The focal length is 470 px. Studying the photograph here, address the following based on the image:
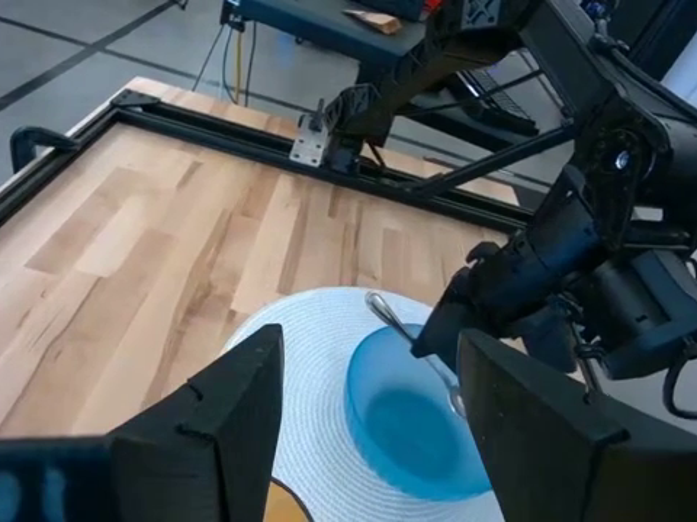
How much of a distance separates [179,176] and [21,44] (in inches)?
103.68

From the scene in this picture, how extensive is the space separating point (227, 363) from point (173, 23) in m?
3.86

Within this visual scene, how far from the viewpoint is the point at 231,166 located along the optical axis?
0.73m

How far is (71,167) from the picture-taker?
62.1 centimetres

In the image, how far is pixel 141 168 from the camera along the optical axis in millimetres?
662

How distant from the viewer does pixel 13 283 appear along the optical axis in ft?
1.52

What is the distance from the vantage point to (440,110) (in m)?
1.01

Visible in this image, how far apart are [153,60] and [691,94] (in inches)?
153.53

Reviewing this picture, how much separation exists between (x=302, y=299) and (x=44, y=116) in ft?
7.04

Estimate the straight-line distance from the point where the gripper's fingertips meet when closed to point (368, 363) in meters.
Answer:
0.37

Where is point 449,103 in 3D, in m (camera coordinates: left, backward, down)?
(-0.220, -1.039, -0.345)

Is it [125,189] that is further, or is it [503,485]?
[125,189]

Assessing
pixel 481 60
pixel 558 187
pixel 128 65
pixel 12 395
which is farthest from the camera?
pixel 128 65

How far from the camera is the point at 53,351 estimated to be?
42.2cm

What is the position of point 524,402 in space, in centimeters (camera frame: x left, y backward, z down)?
(-2.9, -7.7, 2.3)

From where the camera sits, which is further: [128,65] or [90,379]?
[128,65]

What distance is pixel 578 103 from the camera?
33.1 cm

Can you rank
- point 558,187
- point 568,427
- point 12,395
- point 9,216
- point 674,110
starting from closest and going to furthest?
point 568,427 < point 674,110 < point 558,187 < point 12,395 < point 9,216

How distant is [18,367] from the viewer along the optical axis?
401 millimetres

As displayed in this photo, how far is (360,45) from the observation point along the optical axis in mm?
967

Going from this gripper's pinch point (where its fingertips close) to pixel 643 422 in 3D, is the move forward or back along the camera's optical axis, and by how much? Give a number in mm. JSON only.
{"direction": "back", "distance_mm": 44}

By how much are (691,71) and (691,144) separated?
4.26 m

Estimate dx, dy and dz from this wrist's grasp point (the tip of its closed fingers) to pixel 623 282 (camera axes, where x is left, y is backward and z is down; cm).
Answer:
(-17.0, -19.7, -0.6)

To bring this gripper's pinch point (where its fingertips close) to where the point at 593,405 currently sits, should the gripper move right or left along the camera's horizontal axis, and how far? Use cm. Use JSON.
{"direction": "right", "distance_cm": 3.0}

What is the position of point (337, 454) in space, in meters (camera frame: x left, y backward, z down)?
(0.011, -0.430, 0.178)

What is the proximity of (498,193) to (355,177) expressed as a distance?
0.999 feet

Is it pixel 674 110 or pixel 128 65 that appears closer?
pixel 674 110
